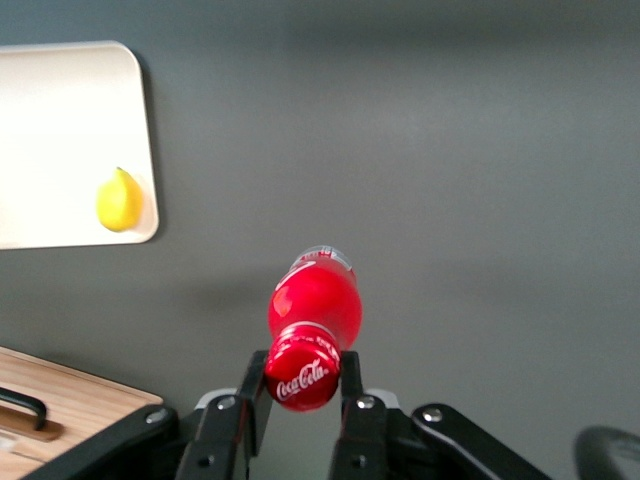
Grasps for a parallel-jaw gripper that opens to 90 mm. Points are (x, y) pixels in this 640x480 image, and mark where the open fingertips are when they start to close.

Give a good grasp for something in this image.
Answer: [[91, 193], [155, 206]]

